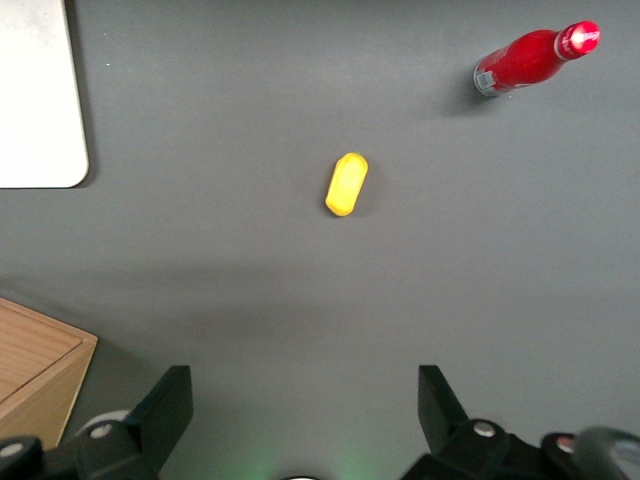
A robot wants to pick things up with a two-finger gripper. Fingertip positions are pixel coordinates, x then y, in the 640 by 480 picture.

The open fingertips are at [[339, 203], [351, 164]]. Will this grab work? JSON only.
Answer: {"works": false, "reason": "too_narrow"}

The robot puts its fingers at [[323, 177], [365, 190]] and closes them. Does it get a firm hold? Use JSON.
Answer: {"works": true}

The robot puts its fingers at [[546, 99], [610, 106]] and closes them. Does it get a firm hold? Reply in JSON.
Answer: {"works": false, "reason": "misses"}

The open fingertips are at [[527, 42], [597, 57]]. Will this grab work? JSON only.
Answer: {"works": true}

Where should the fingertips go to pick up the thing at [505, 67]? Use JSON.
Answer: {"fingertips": [[549, 86], [563, 1]]}

